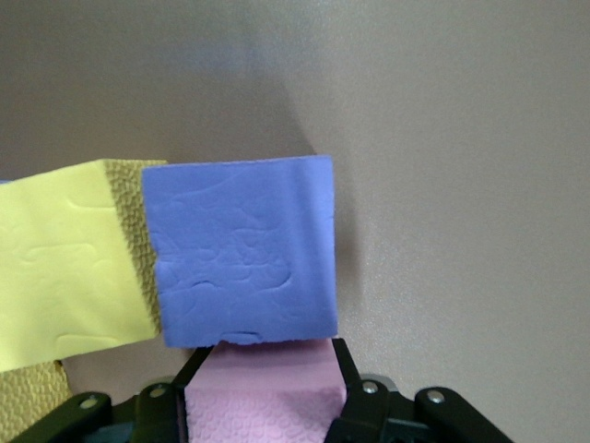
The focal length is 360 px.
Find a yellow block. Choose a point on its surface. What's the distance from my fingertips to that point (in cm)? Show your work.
Where the fingertips would meet: pixel (273, 353), depth ≈ 16.4 cm
Yellow block: pixel (64, 277), depth ≈ 11.3 cm
Ahead = object depth - fingertip depth = 11.3 - 16.4 = -5.1 cm
Right of the fingertips ≈ -6.3 cm
Down from the fingertips ≈ -4.2 cm
Total distance = √(ahead² + right² + down²) = √((-5.1)² + (-6.3)² + (-4.2)²) = 9.1 cm
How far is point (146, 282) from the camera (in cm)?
11.7
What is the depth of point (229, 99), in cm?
16.3
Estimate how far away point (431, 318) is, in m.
0.179
